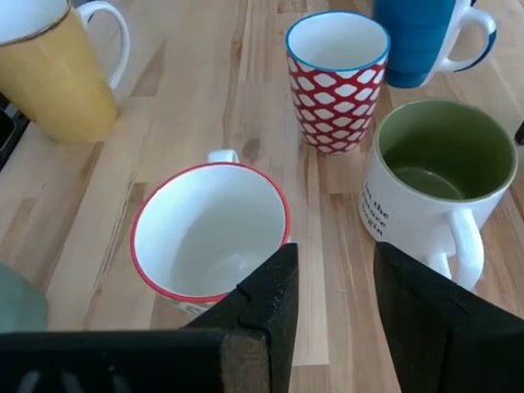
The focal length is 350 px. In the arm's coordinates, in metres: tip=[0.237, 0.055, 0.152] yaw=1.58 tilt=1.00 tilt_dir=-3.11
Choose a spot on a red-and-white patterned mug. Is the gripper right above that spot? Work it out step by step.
Red-and-white patterned mug: at (338, 81)
Where the gripper would land: (330, 367)
Gap right in the picture ~ 0.013 m
Gap up in the picture ~ 0.179 m
Picture right, in the arm's axes = (cos(yaw), sin(yaw)) = (cos(1.58), sin(1.58)) = (-0.009, 1.000)
Picture up, in the arm's axes = (-sin(yaw), cos(yaw)) = (-1.000, -0.009)
Move = gap right * picture right + gap up * picture up = 0.013 * (-0.009, 1.000) + 0.179 * (-1.000, -0.009) = (-0.179, 0.011) m
Goal = tip + move = (0.237, 0.055) + (-0.179, 0.011) = (0.058, 0.066) m
Distance to move = sqrt((-0.179)**2 + 0.011**2) = 0.179 m
Lined up (within 0.02 m)? 0.179 >= 0.02, so no
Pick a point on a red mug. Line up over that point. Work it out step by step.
Red mug: at (212, 236)
Where the gripper would land: (330, 367)
Gap right in the picture ~ -0.083 m
Gap up in the picture ~ 0.080 m
Picture right, in the arm's axes = (cos(yaw), sin(yaw)) = (cos(1.58), sin(1.58)) = (-0.009, 1.000)
Picture up, in the arm's axes = (-sin(yaw), cos(yaw)) = (-1.000, -0.009)
Move = gap right * picture right + gap up * picture up = -0.083 * (-0.009, 1.000) + 0.080 * (-1.000, -0.009) = (-0.079, -0.084) m
Goal = tip + move = (0.237, 0.055) + (-0.079, -0.084) = (0.158, -0.029) m
Distance to move = sqrt((-0.079)**2 + (-0.084)**2) = 0.115 m
Lined up already (within 0.02 m)? 0.115 >= 0.02, so no
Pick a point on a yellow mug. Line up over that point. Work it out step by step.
Yellow mug: at (44, 66)
Where the gripper would land: (330, 367)
Gap right in the picture ~ -0.231 m
Gap up in the picture ~ 0.211 m
Picture right, in the arm's axes = (cos(yaw), sin(yaw)) = (cos(1.58), sin(1.58)) = (-0.009, 1.000)
Picture up, in the arm's axes = (-sin(yaw), cos(yaw)) = (-1.000, -0.009)
Move = gap right * picture right + gap up * picture up = -0.231 * (-0.009, 1.000) + 0.211 * (-1.000, -0.009) = (-0.209, -0.233) m
Goal = tip + move = (0.237, 0.055) + (-0.209, -0.233) = (0.028, -0.178) m
Distance to move = sqrt((-0.209)**2 + (-0.233)**2) = 0.313 m
Lined up already (within 0.02 m)? 0.313 >= 0.02, so no
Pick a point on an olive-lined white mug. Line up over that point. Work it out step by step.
Olive-lined white mug: at (442, 174)
Where the gripper would land: (330, 367)
Gap right in the picture ~ 0.105 m
Gap up in the picture ~ 0.154 m
Picture right, in the arm's axes = (cos(yaw), sin(yaw)) = (cos(1.58), sin(1.58)) = (-0.009, 1.000)
Picture up, in the arm's axes = (-sin(yaw), cos(yaw)) = (-1.000, -0.009)
Move = gap right * picture right + gap up * picture up = 0.105 * (-0.009, 1.000) + 0.154 * (-1.000, -0.009) = (-0.155, 0.104) m
Goal = tip + move = (0.237, 0.055) + (-0.155, 0.104) = (0.082, 0.159) m
Distance to move = sqrt((-0.155)**2 + 0.104**2) = 0.187 m
Lined up already (within 0.02 m)? 0.187 >= 0.02, so no
